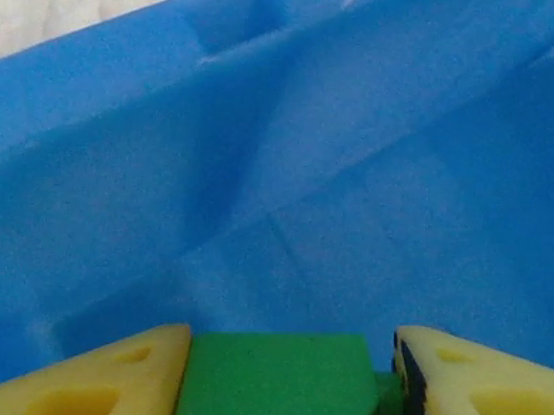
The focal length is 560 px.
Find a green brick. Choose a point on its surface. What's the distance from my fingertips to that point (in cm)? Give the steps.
Where the fingertips would meet: pixel (294, 356), depth ≈ 9.3 cm
Green brick: pixel (265, 407), depth ≈ 7.6 cm
Forward = object depth − fingertip depth = 7.6 − 9.3 = -1.7 cm
Right of the fingertips ≈ -0.4 cm
Down from the fingertips ≈ 0.0 cm
Straight-line distance = √(forward² + right² + down²) = √((-1.7)² + (-0.4)² + 0.0²) = 1.7 cm
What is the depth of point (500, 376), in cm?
7.2
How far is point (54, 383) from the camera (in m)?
0.071
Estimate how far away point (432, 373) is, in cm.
7.3
